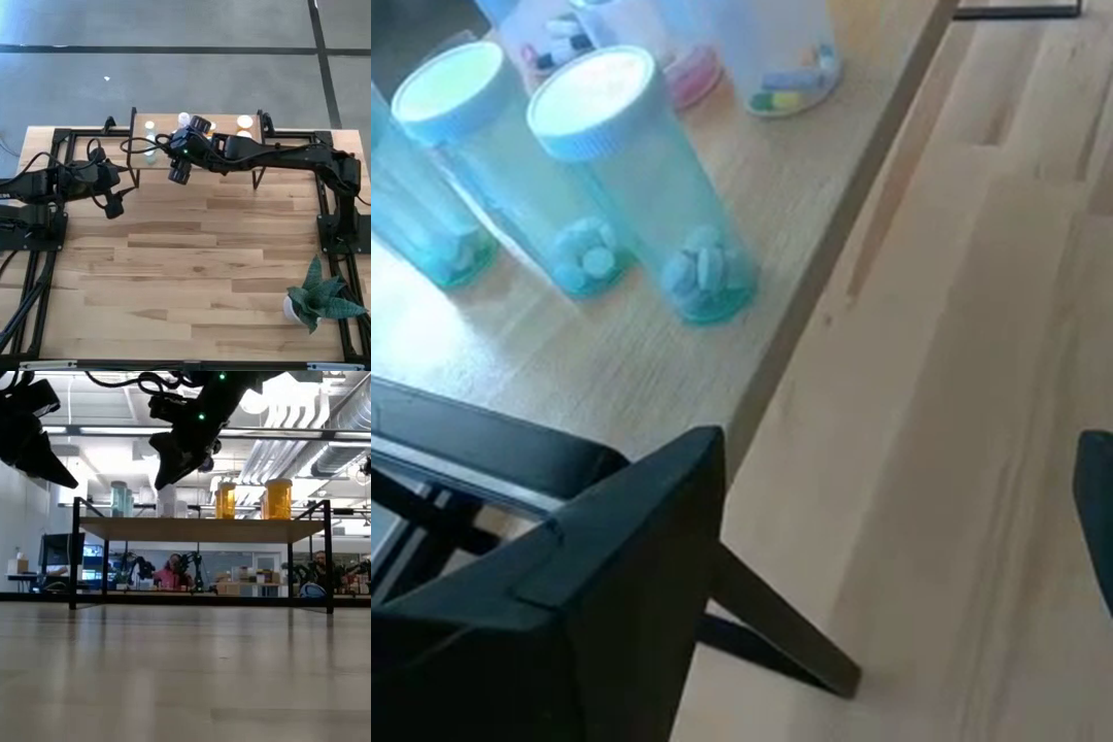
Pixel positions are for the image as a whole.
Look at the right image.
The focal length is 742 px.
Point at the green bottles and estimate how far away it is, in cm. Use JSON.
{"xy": [575, 154], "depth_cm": 13.4}
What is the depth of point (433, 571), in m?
0.329
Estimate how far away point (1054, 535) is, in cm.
27.6
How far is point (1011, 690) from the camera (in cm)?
25.0
